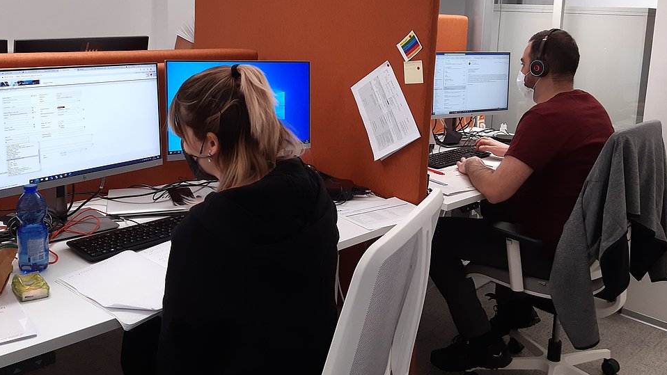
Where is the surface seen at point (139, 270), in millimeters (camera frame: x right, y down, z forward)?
(-441, 190, 1538)

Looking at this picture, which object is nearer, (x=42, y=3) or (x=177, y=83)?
(x=177, y=83)

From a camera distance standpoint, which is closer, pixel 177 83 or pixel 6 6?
pixel 177 83

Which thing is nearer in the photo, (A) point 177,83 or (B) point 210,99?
(B) point 210,99

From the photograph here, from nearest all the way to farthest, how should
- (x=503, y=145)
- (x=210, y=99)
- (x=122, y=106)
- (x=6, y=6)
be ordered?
(x=210, y=99) < (x=122, y=106) < (x=503, y=145) < (x=6, y=6)

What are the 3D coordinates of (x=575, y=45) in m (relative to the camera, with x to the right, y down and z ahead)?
(0.85, -0.50, 2.36)

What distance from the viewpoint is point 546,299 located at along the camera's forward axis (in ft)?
7.38

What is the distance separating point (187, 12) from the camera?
4.70 metres

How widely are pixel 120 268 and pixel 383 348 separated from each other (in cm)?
76

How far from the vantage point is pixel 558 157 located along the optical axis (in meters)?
2.19

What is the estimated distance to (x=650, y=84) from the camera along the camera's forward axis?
2.83 metres

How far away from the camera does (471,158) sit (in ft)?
8.23

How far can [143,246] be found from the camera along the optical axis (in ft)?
5.56

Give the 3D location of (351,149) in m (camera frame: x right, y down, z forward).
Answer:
(0.06, -0.13, 2.35)

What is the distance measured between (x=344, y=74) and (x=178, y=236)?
4.12 feet

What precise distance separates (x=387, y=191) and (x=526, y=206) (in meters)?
0.47

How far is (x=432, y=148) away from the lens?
10.00ft

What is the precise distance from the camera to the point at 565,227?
6.63 feet

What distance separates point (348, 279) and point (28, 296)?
120 centimetres

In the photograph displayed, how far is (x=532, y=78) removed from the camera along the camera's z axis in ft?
8.08

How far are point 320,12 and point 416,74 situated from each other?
0.44 m

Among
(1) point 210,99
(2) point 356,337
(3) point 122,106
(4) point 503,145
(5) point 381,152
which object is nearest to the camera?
(2) point 356,337

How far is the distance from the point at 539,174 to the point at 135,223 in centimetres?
130
